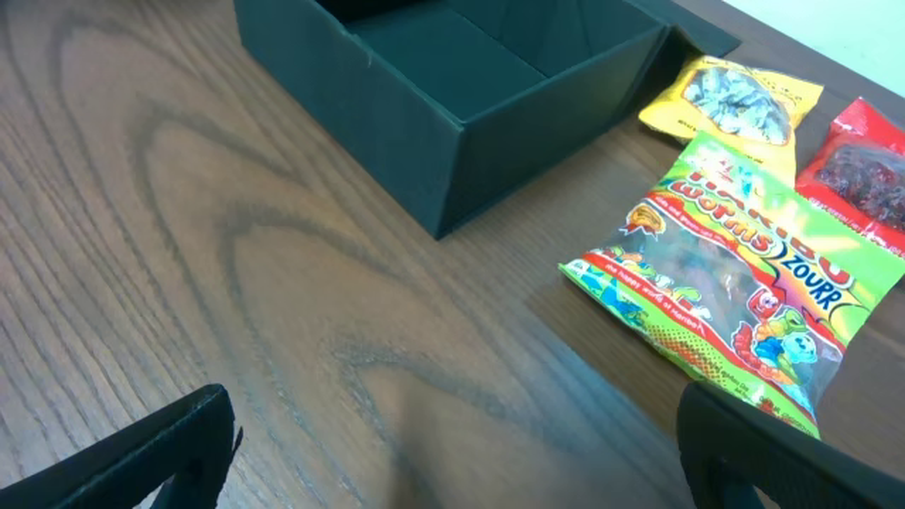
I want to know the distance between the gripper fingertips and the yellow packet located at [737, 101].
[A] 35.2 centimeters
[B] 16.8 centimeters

[A] 35.2 centimeters

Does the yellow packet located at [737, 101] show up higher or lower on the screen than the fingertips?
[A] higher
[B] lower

[A] higher

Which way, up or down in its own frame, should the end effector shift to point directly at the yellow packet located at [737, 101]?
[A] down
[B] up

[B] up

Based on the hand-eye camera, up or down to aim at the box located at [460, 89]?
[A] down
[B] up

[B] up

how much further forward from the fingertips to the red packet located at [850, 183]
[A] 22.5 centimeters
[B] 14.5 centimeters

[A] 22.5 centimeters

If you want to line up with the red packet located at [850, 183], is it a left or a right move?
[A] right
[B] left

[A] right

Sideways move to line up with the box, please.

Right: 0.7 centimeters

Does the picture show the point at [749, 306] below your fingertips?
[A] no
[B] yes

[A] no

